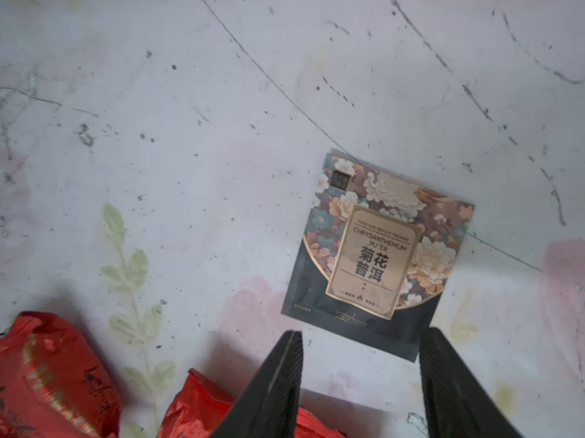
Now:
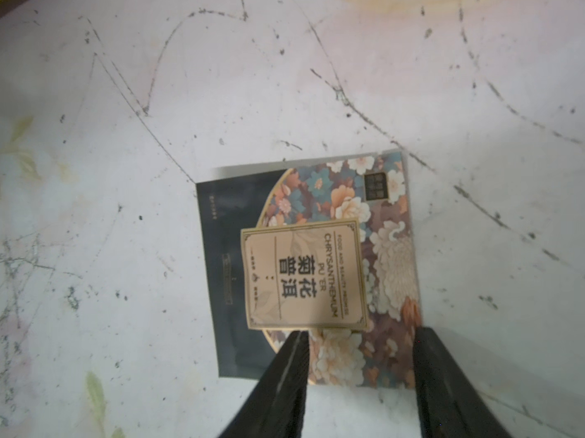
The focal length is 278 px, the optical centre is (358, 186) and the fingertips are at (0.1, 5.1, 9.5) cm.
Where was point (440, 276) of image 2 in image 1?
[440, 147]
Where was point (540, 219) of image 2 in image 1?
[512, 116]
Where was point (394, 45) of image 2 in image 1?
out of view
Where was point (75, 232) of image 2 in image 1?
[89, 70]
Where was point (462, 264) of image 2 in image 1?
[456, 141]
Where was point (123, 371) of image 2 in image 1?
[147, 203]
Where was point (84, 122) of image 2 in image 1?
out of view
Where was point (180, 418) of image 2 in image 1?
[206, 241]
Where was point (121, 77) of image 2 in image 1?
out of view
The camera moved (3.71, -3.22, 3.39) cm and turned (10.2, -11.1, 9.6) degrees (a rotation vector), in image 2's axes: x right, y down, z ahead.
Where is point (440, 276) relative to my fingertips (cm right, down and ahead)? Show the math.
In image 1: (440, 147)
Lens distortion: small, but non-square pixels can throw off triangulation
Depth by eye ~ 9.7 cm
Right of the camera ~ 2.9 cm
Down from the camera ~ 2.9 cm
From the fingertips = (right, down, depth) - fingertips = (2.9, 2.9, 9.7) - (0.1, 5.1, 9.5) = (2.8, -2.2, 0.2) cm
Between the fingers? no
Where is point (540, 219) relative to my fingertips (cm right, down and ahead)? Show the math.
In image 1: (512, 116)
Lens distortion: small, but non-square pixels can throw off triangulation
Depth by eye ~ 8.8 cm
Right of the camera = (x - centre x) * depth / focal length = (540 - 358) * 8.8 / 278 = 5.8 cm
Down from the camera = (y - centre y) * depth / focal length = (219 - 186) * 8.8 / 278 = 1.0 cm
From the fingertips = (right, down, depth) - fingertips = (5.8, 1.0, 8.8) - (0.1, 5.1, 9.5) = (5.7, -4.1, -0.7) cm
Between the fingers? no
